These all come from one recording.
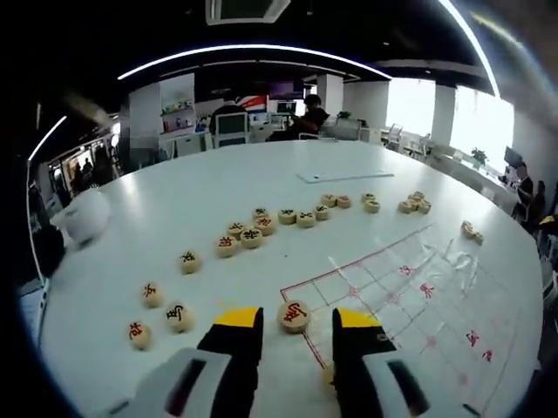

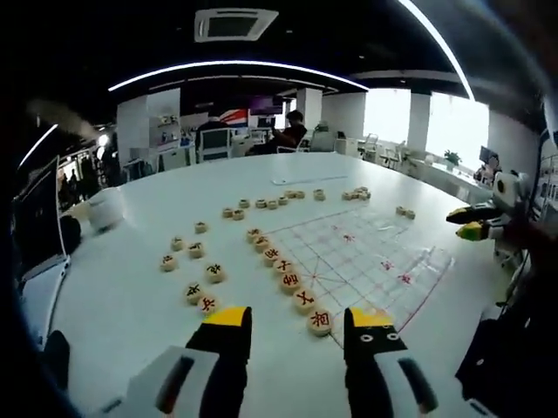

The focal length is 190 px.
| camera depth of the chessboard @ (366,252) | 272 millimetres |
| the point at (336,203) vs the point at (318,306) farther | the point at (336,203) |
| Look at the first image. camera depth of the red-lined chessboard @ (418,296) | 149 millimetres |
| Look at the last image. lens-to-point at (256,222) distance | 345 millimetres |
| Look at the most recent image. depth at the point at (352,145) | 3814 millimetres |
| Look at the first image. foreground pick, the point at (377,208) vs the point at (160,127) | the point at (377,208) |
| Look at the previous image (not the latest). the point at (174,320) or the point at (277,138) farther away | the point at (277,138) |
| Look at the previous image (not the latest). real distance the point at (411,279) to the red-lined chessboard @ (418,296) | 24 millimetres |
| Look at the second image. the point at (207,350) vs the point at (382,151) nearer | the point at (207,350) |
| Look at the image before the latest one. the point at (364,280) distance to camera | 174 millimetres |
